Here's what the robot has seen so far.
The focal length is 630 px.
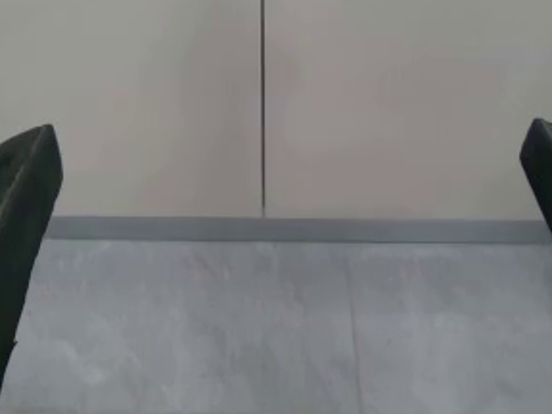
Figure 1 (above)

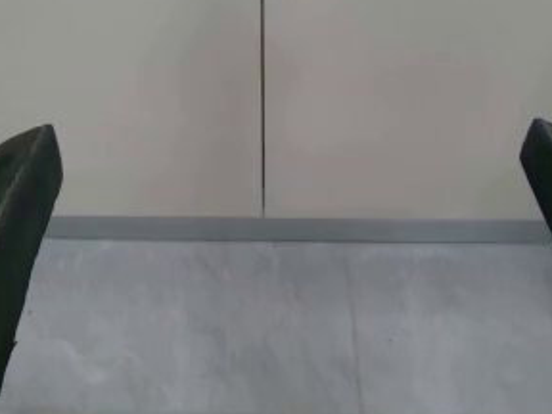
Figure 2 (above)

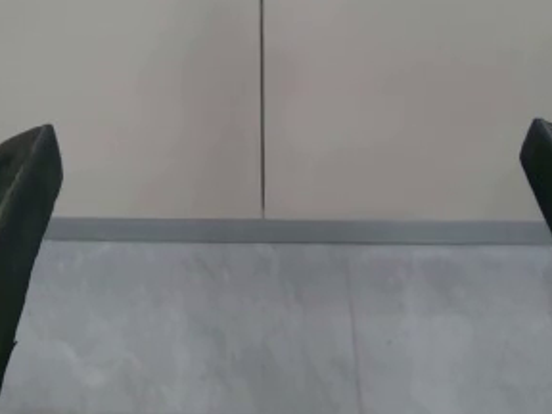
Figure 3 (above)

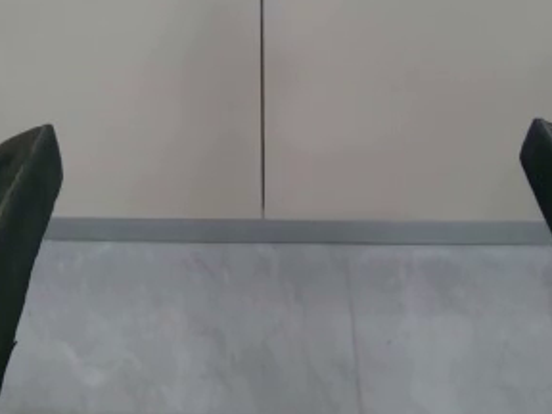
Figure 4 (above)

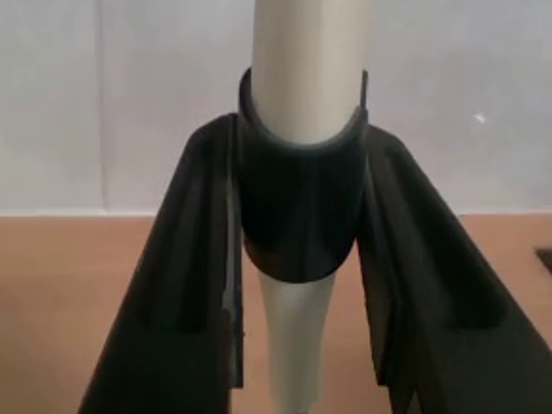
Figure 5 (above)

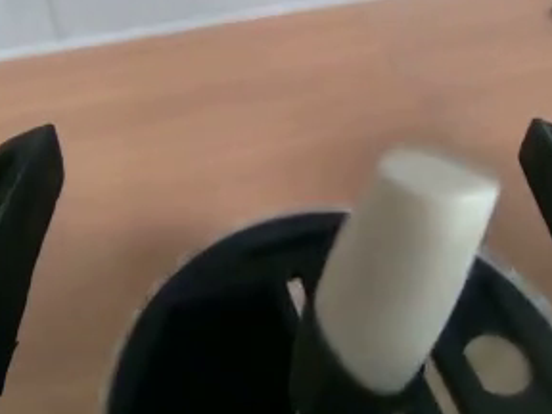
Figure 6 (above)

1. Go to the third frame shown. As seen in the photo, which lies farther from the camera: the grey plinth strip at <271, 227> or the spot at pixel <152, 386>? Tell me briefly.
The grey plinth strip at <271, 227> is further.
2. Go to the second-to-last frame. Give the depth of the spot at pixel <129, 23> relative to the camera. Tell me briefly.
Roughly 22.2 inches.
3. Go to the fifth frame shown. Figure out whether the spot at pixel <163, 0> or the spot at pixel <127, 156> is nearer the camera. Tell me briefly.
That would be the spot at pixel <163, 0>.
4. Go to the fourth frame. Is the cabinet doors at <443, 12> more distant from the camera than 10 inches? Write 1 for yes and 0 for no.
1
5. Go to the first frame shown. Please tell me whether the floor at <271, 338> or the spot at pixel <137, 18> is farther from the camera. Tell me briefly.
My answer is the floor at <271, 338>.
